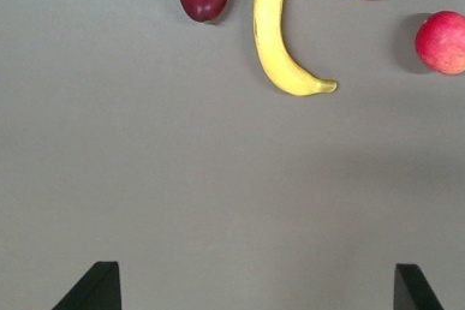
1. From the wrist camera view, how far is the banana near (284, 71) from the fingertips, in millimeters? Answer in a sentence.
From the fingertips, the distance to the banana near (284, 71) comes to 446 millimeters.
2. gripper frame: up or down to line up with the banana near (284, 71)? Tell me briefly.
You'd move up.
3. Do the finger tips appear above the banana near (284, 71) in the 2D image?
No.
